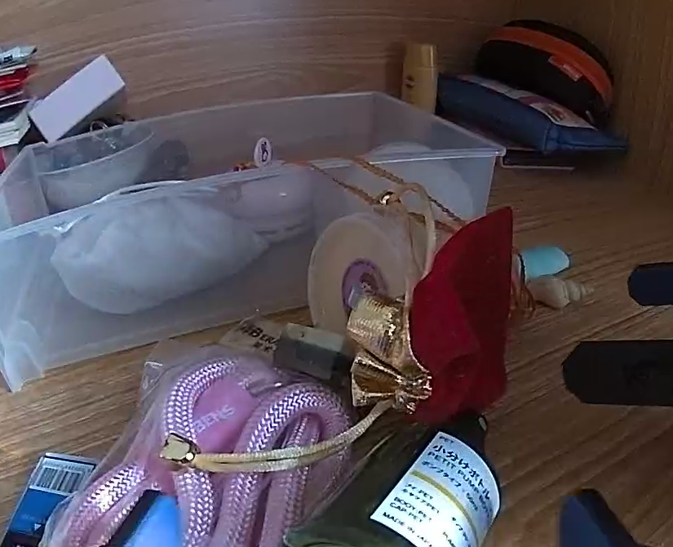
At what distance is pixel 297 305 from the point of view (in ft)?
0.804

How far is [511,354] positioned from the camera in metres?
0.214

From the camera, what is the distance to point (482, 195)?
24.9 cm

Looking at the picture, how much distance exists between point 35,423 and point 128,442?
64 millimetres

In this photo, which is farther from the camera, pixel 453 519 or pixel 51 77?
pixel 51 77

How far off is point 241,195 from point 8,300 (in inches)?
4.37

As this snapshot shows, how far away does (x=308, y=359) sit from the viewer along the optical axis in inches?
6.90

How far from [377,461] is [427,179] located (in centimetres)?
15.0

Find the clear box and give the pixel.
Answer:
[241, 271]

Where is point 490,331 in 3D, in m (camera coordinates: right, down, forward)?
(0.051, 0.019, 0.160)

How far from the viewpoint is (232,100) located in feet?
1.486

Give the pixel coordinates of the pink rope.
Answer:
[225,483]

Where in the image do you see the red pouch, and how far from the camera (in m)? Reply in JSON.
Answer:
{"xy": [470, 312], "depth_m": 0.143}

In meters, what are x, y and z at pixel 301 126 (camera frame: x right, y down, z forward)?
(-0.026, -0.108, 0.355)

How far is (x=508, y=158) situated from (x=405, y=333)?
1.147 ft

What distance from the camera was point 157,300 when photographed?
216mm

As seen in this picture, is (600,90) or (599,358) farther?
(600,90)

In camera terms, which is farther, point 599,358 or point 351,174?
point 351,174

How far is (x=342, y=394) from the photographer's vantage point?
0.167m

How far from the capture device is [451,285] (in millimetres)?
135
